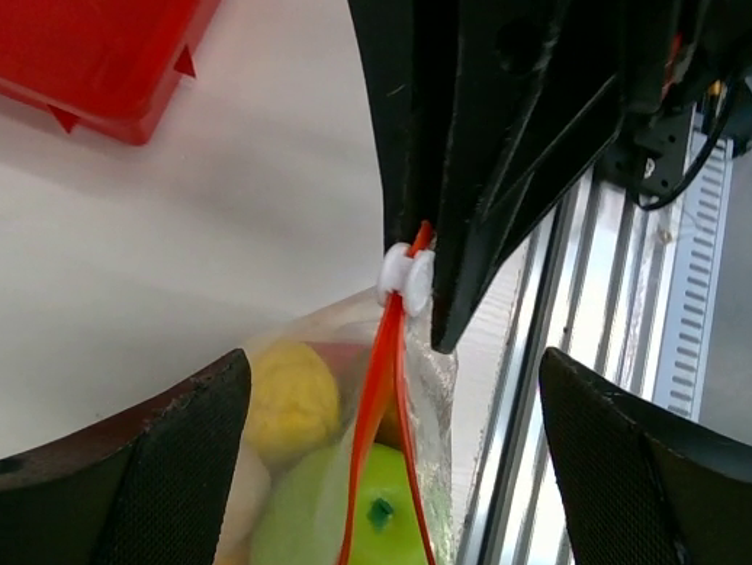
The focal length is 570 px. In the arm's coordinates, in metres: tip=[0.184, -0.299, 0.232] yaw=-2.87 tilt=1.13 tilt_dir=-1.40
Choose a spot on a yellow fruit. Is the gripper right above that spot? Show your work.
Yellow fruit: at (293, 420)
Going straight down, the gripper lands at: (393, 362)
Error right in the picture ≈ -0.024 m
Error up in the picture ≈ -0.013 m
Picture right, in the arm's axes = (cos(yaw), sin(yaw)) = (cos(-2.87), sin(-2.87)) = (-0.963, -0.268)
Picture up, in the arm's axes = (-sin(yaw), cos(yaw)) = (0.268, -0.963)
Move = error right × picture right + error up × picture up = -0.024 × (-0.963, -0.268) + (-0.013) × (0.268, -0.963) = (0.020, 0.019) m
Goal = tip + move = (0.184, -0.299) + (0.020, 0.019) = (0.204, -0.280) m
Length of the move = √(0.020² + 0.019²) = 0.028 m
Lined up (within 0.02 m)? 0.028 ≥ 0.02, so no
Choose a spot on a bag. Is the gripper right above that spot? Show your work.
Bag: at (323, 395)
Going straight down, the gripper lands at: (393, 362)
Error right in the picture ≈ -0.012 m
Error up in the picture ≈ -0.003 m
Picture right, in the arm's axes = (cos(yaw), sin(yaw)) = (cos(-2.87), sin(-2.87)) = (-0.963, -0.268)
Picture up, in the arm's axes = (-sin(yaw), cos(yaw)) = (0.268, -0.963)
Move = error right × picture right + error up × picture up = -0.012 × (-0.963, -0.268) + (-0.003) × (0.268, -0.963) = (0.011, 0.006) m
Goal = tip + move = (0.184, -0.299) + (0.011, 0.006) = (0.195, -0.293) m
Length of the move = √(0.011² + 0.006²) = 0.013 m
Lined up (within 0.02 m)? 0.013 < 0.02, so yes
